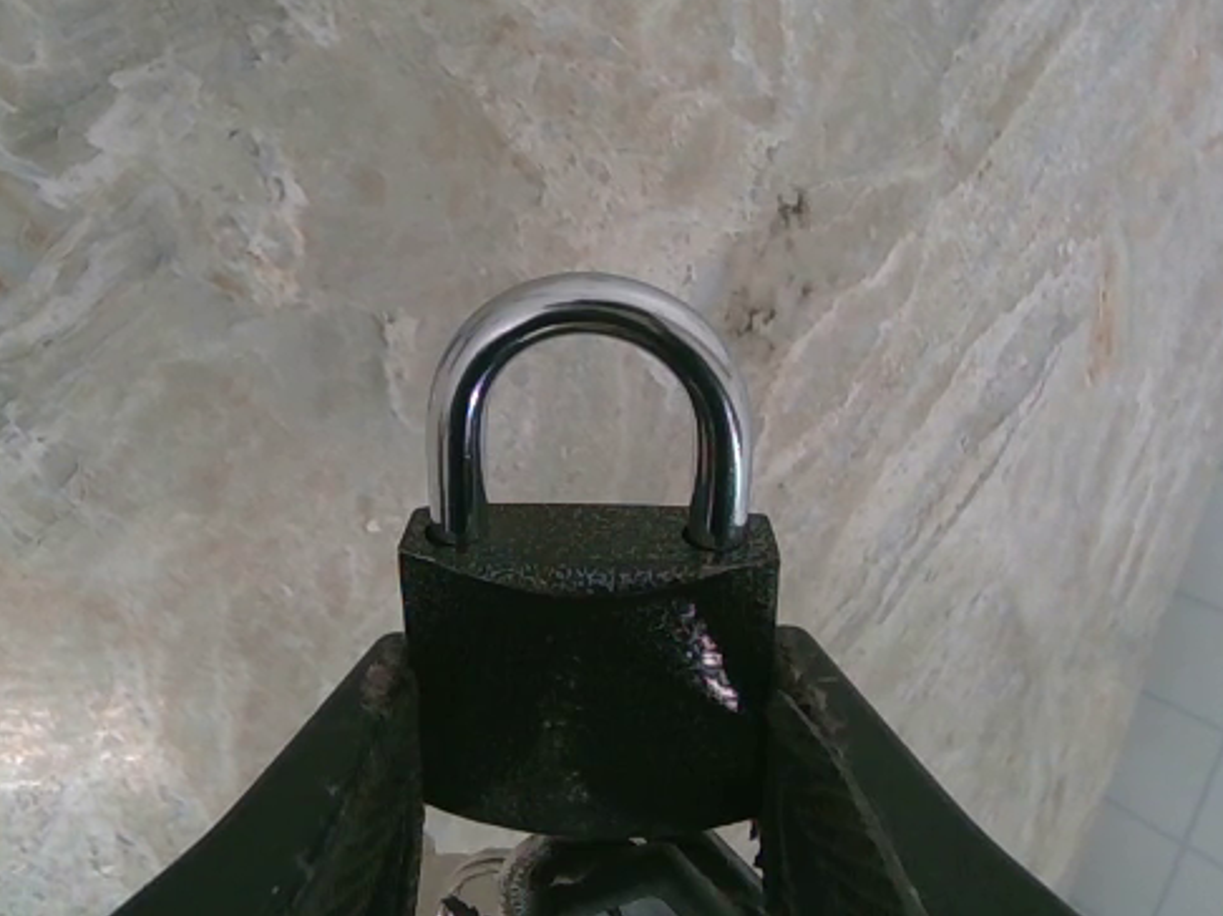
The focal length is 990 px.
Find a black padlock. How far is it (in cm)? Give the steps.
Location: (590, 642)
Endpoints: (590, 275), (590, 836)
Span in pixels = 836 - 275 = 561 px
Actual span ≈ 5.2 cm
Distance = focal length · actual span / span in pixels = 990 · 5.2 / 561 = 9.2 cm
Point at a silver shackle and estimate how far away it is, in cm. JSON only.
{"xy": [612, 305], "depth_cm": 9.0}
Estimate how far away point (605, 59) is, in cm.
22.9
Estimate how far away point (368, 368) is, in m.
0.211
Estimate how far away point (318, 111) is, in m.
0.192
